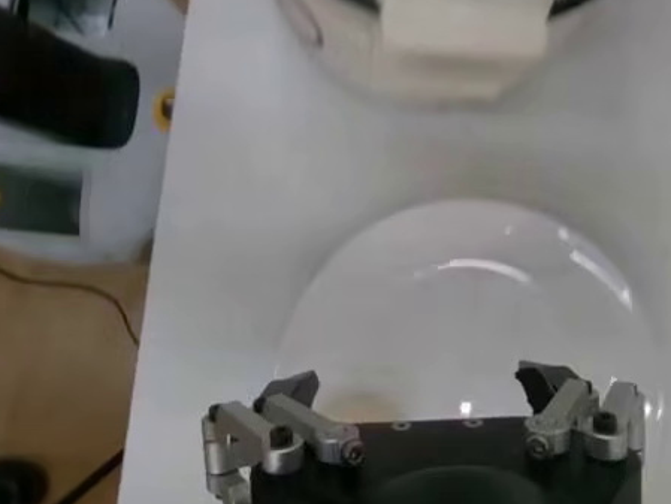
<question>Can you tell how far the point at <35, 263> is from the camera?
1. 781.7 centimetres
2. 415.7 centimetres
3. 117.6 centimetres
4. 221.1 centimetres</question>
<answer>3</answer>
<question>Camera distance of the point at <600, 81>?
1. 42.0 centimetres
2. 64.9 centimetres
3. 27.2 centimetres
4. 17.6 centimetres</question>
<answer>1</answer>
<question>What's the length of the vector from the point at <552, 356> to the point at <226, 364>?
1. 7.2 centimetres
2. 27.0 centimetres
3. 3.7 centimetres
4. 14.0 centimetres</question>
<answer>2</answer>
